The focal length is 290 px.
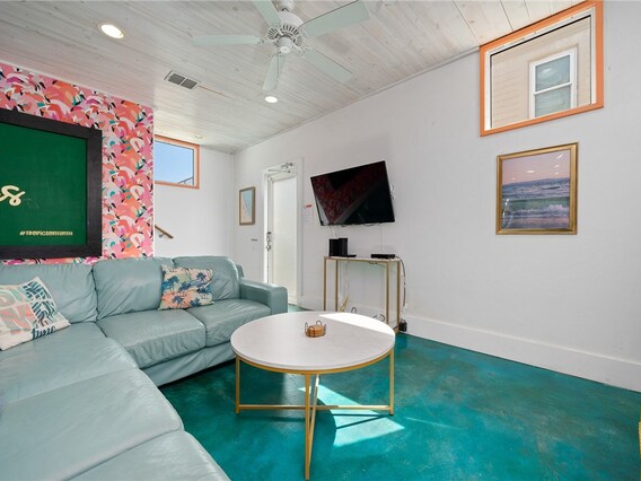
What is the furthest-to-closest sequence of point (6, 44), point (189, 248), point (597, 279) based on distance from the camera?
point (189, 248) → point (6, 44) → point (597, 279)

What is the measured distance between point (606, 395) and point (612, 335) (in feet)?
1.38

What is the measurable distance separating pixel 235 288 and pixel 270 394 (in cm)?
123

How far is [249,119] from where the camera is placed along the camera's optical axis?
13.4ft

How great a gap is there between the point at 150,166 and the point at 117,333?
102 inches

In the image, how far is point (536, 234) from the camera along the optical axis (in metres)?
2.26

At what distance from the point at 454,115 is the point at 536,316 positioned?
6.30 ft

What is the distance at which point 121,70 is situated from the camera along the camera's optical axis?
2975 millimetres

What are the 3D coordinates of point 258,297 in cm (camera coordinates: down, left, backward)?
(52, 56, -267)

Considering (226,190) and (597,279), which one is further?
(226,190)

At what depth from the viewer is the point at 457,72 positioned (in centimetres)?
267

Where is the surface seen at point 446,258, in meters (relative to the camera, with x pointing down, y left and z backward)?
(0.17, -1.24, -2.78)

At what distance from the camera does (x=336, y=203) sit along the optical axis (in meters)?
3.57

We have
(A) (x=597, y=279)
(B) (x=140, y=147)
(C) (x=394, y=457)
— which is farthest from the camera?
(B) (x=140, y=147)

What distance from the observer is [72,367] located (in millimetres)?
1379

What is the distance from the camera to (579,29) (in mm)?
2115

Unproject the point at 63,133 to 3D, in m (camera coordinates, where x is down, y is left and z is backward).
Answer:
(-1.10, 2.64, -3.11)

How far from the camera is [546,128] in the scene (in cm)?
220

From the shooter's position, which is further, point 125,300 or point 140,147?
point 140,147

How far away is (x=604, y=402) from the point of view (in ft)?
5.67

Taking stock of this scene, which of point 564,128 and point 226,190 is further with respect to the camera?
point 226,190

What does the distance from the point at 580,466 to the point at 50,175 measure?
4595mm

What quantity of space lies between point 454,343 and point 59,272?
3272 mm
